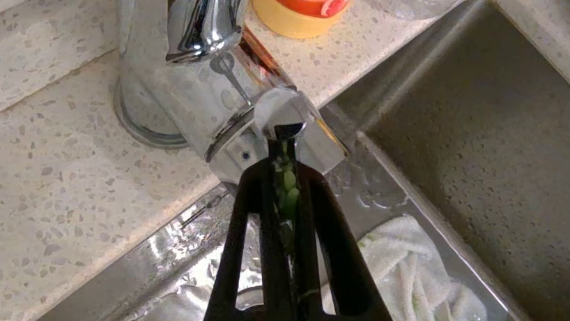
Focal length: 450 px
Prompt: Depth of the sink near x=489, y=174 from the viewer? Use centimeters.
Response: The range from the camera to the sink near x=489, y=174 is 45.4 centimeters.

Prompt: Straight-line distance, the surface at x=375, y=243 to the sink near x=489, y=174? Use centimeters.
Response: Straight-line distance, the surface at x=375, y=243 to the sink near x=489, y=174: 13.4 centimeters.

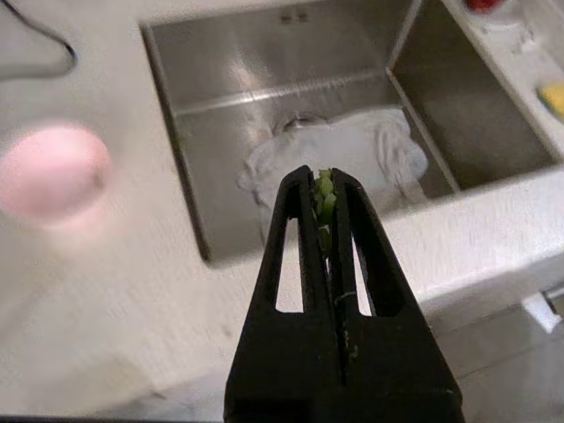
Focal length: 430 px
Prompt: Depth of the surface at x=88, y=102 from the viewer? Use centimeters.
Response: The range from the camera to the surface at x=88, y=102 is 58.2 centimeters.

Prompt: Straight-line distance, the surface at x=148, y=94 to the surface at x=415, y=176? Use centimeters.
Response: Straight-line distance, the surface at x=148, y=94 to the surface at x=415, y=176: 49.9 centimeters.

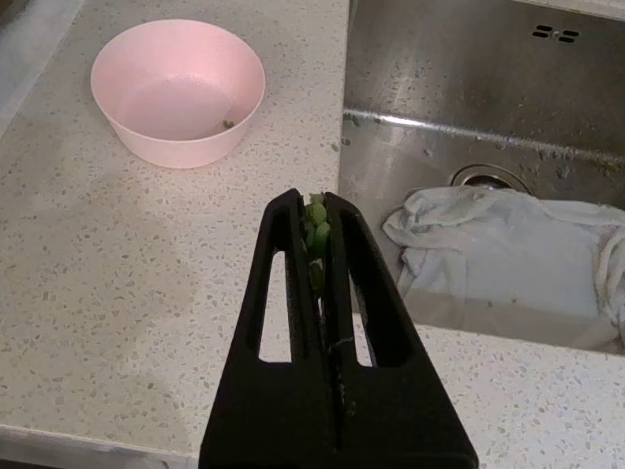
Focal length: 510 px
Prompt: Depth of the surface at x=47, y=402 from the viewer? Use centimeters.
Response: The range from the camera to the surface at x=47, y=402 is 26.6 centimeters.

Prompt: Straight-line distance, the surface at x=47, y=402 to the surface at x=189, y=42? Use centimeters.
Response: Straight-line distance, the surface at x=47, y=402 to the surface at x=189, y=42: 28.6 centimeters.

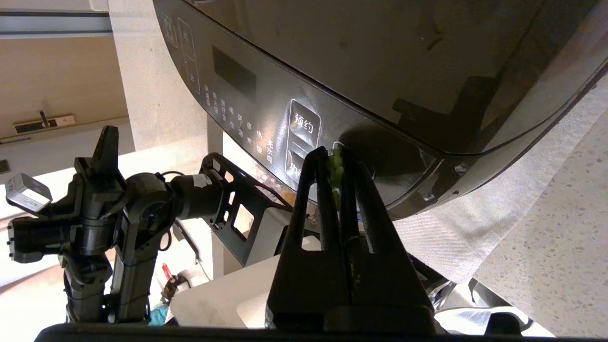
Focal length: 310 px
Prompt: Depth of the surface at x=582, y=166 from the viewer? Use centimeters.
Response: The range from the camera to the surface at x=582, y=166 is 22.5 centimeters.

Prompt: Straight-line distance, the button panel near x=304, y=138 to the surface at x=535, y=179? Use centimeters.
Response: Straight-line distance, the button panel near x=304, y=138 to the surface at x=535, y=179: 21.4 centimeters.

